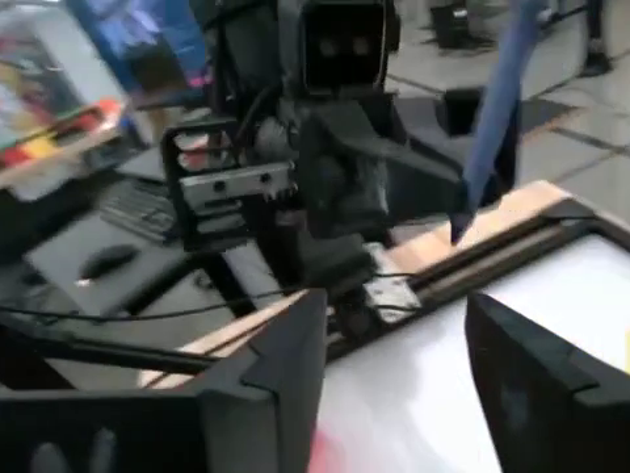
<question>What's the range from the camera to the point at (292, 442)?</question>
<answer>7.4 cm</answer>
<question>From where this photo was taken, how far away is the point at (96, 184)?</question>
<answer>284.5 cm</answer>
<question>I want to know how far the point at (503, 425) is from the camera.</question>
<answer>8.1 cm</answer>
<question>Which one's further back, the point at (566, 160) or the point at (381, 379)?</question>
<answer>the point at (566, 160)</answer>
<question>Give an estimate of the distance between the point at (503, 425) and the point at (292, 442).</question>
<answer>4.2 cm</answer>
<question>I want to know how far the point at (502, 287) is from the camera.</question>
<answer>56.8 cm</answer>
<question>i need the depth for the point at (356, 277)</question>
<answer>55.2 cm</answer>
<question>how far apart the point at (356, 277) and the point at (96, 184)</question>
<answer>273.3 cm</answer>
